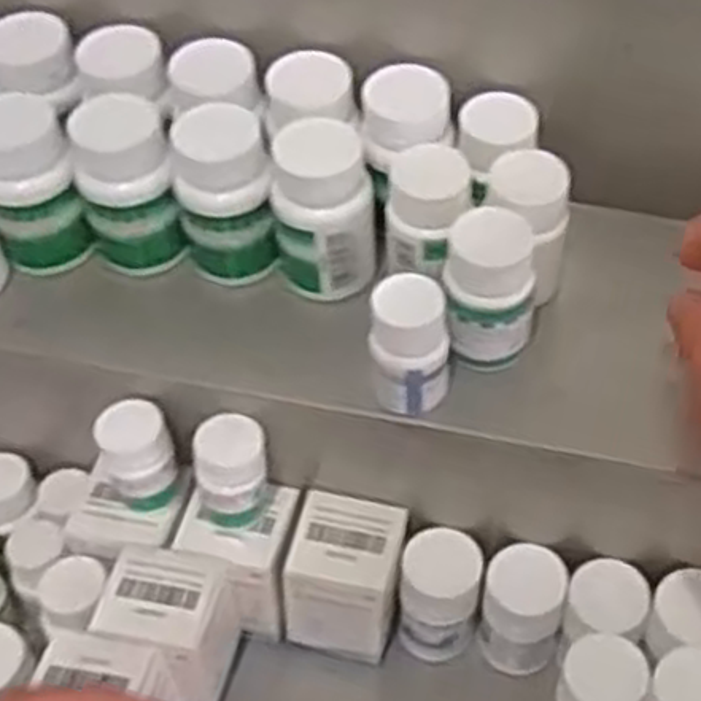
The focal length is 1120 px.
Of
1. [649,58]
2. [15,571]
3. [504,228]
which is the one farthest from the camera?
[15,571]

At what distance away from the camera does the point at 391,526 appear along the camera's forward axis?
0.452 m

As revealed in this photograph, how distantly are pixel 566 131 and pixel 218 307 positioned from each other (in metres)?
0.158

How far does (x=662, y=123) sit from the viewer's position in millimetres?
438

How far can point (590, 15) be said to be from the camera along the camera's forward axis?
439mm

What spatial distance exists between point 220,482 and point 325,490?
0.051 metres

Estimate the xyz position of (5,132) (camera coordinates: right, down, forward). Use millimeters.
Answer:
(-129, -83, 434)

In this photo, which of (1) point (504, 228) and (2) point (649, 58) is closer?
(1) point (504, 228)

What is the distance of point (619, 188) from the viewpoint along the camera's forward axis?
1.463 ft

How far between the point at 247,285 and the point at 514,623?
178 millimetres

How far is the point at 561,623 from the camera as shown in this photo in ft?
1.511

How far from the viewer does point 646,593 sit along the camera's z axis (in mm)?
441

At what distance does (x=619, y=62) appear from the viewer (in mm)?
439

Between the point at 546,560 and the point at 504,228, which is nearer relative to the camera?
the point at 504,228

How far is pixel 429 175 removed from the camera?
16.35 inches

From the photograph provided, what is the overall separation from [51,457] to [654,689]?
0.275 m

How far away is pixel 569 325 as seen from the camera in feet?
1.565

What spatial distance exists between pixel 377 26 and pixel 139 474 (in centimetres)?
20.1

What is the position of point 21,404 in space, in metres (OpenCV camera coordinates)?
(-0.145, 0.023, 0.515)

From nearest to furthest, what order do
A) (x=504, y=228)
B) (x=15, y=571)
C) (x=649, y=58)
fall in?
(x=504, y=228), (x=649, y=58), (x=15, y=571)

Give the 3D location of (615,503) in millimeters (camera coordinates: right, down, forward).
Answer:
(110, 63, 460)

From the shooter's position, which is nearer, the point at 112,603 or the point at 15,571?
the point at 112,603

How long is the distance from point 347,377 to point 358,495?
54 millimetres
